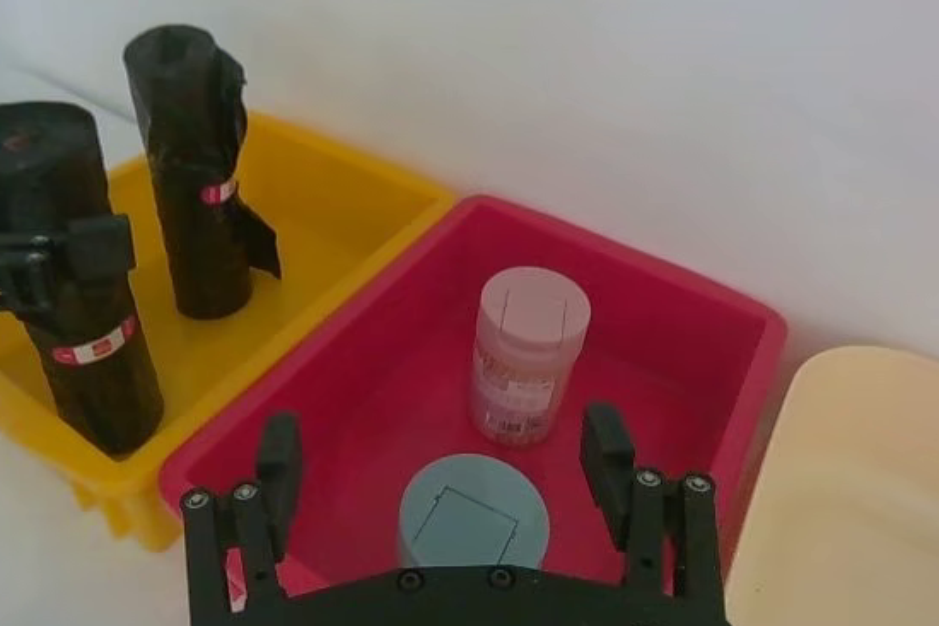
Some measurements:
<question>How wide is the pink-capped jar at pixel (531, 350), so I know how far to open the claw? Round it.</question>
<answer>5 centimeters</answer>
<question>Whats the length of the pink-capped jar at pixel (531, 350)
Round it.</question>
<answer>9 centimeters</answer>
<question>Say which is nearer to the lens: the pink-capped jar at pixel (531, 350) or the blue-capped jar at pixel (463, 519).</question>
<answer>the blue-capped jar</answer>
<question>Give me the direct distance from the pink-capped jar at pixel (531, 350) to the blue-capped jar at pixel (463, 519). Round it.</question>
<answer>9 centimeters</answer>
